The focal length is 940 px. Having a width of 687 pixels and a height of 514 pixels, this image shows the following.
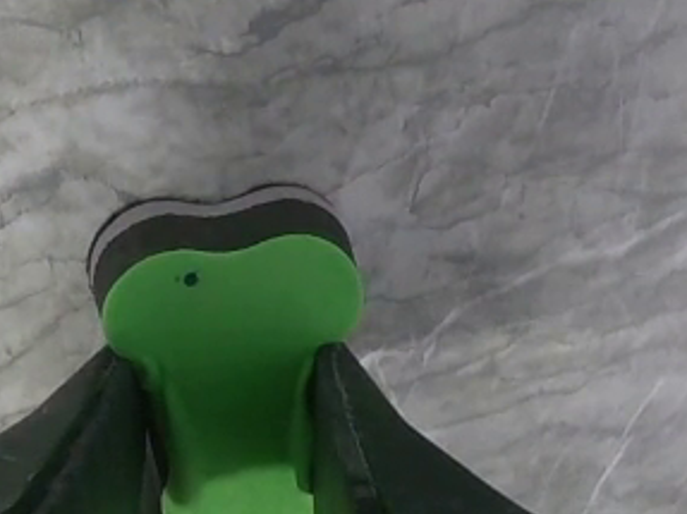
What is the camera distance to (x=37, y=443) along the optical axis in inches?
3.88

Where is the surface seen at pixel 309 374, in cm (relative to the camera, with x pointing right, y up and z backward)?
(-0.5, -1.6, -13.2)

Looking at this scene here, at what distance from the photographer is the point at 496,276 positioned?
158mm

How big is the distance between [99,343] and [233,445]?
0.093 ft

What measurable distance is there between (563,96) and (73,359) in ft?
0.283

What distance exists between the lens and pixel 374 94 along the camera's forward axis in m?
0.136

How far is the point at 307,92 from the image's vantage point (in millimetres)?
133

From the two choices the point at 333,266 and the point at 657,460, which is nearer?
the point at 333,266

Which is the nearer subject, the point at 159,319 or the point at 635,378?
the point at 159,319

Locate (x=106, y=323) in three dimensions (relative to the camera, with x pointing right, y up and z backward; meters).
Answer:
(-0.032, -0.009, -0.125)

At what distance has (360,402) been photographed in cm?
11.3

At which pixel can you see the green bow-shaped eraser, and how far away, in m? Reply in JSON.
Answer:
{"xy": [223, 398], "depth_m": 0.134}

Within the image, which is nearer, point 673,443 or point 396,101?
point 396,101

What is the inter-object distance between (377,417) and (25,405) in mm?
70

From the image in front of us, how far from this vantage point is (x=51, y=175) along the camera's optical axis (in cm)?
13.1

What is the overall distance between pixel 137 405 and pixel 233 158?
41 millimetres

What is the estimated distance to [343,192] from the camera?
5.63 inches

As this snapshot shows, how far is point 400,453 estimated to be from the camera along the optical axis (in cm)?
10.0
